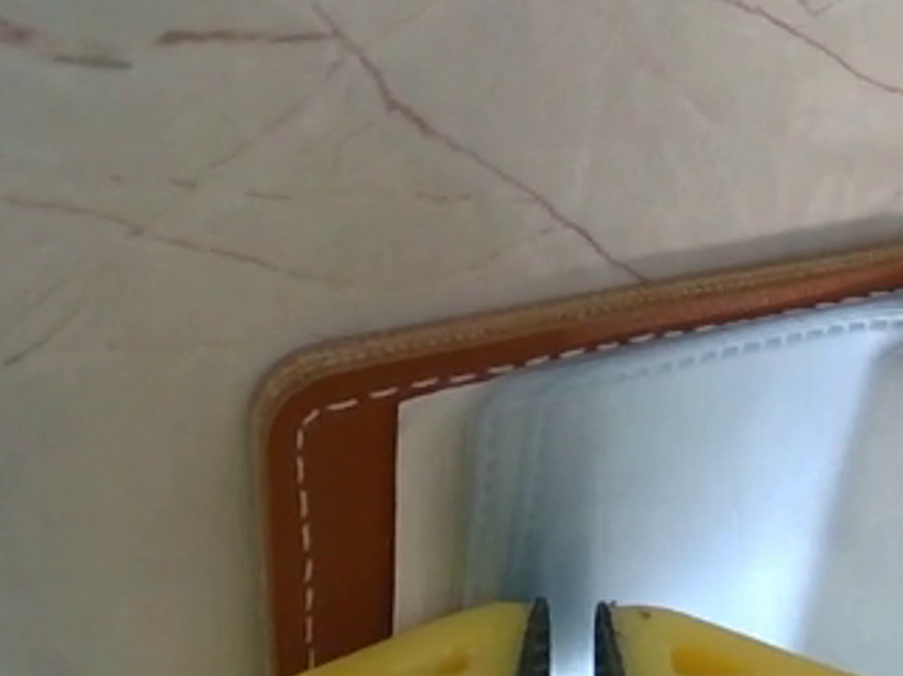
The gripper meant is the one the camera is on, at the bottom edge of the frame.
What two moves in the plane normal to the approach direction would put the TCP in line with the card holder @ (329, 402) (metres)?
Left: 0.017 m and up: 0.029 m.
